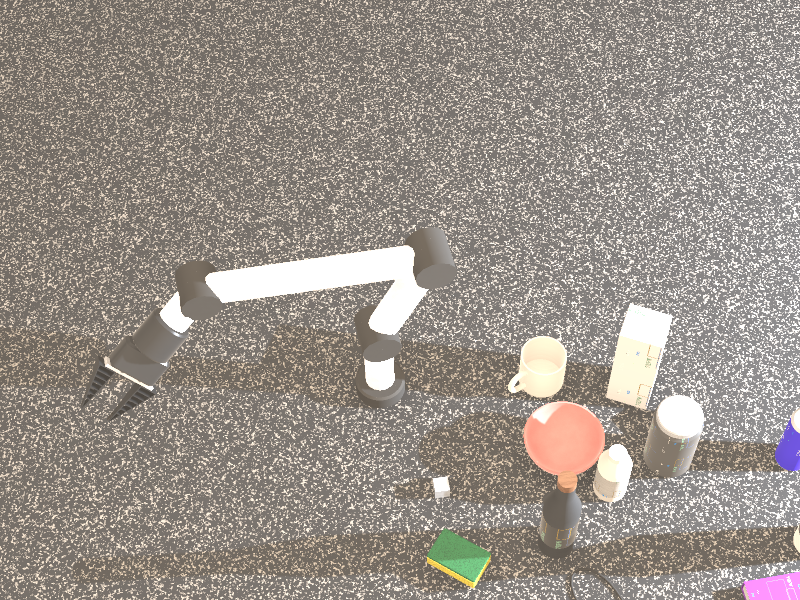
> How far back from the lens is the bottle seen at (x=560, y=517), in meters?
2.14 m from the camera.
> In this picture, how far from the camera is the cube seen at (x=441, y=487), in meters?
2.31 m from the camera.
> Is it the point at (x=453, y=569) or the point at (x=378, y=240) that's closer to the camera?
The point at (x=453, y=569) is the nearer one.
